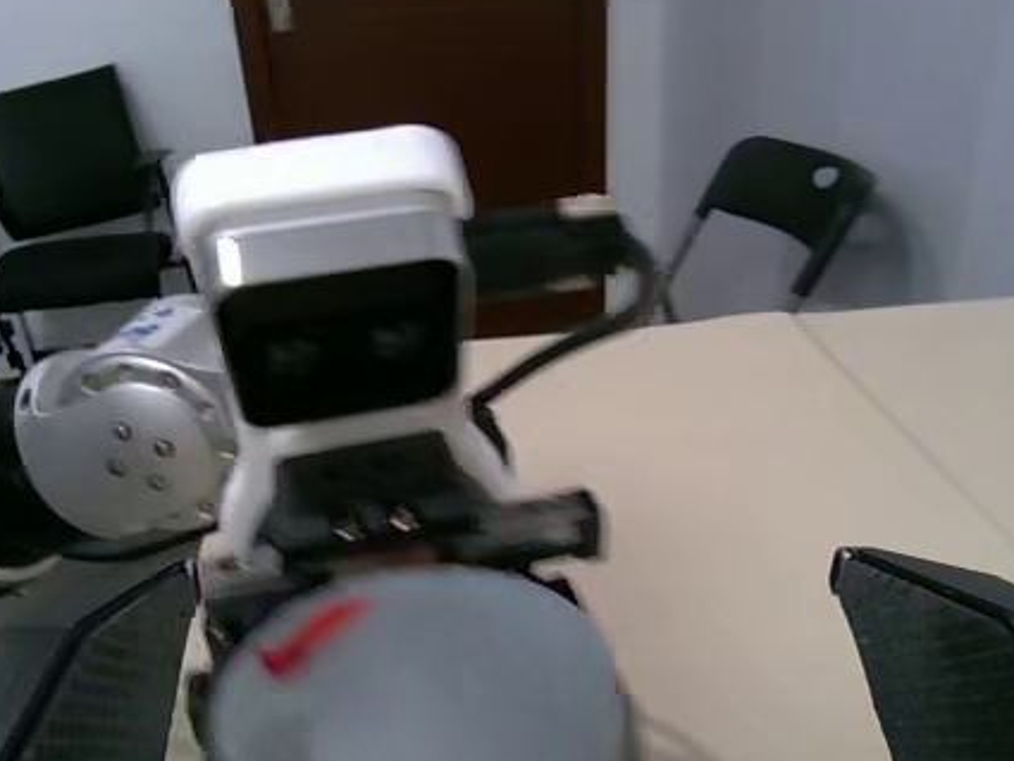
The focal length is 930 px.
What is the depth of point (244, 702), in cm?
11.3
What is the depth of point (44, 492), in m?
0.275
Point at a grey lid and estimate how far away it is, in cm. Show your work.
Pixel: (444, 740)
Edge pixels: (213, 745), (622, 706)
Size in pixels = √((622 − 213)² + (745 − 706)²) = 411 px
True size ≈ 4.8 cm
Depth = focal length × true size / size in pixels = 930 × 4.8 / 411 = 10.9 cm
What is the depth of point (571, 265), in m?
0.180
